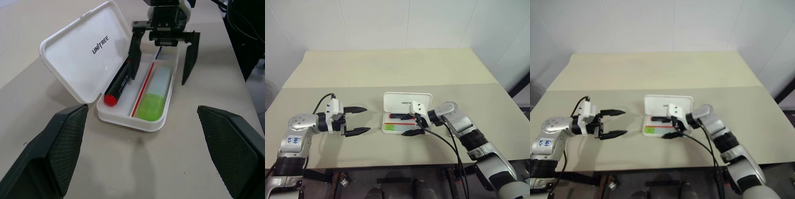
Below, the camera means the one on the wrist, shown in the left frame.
Guess how far the point at x=185, y=75 is from the lens. 9 inches
Say the depth of the point at x=121, y=14. 10 inches
How distant is the red marker at x=120, y=85 from the point at x=53, y=47? 3 inches
